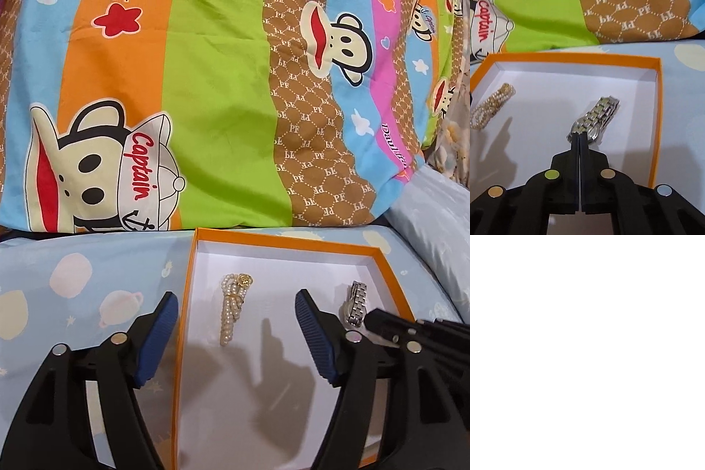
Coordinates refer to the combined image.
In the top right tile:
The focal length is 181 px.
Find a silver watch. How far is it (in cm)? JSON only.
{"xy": [598, 114], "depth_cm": 14.7}
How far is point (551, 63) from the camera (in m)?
0.195
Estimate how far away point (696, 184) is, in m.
0.102
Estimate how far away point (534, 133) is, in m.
0.162
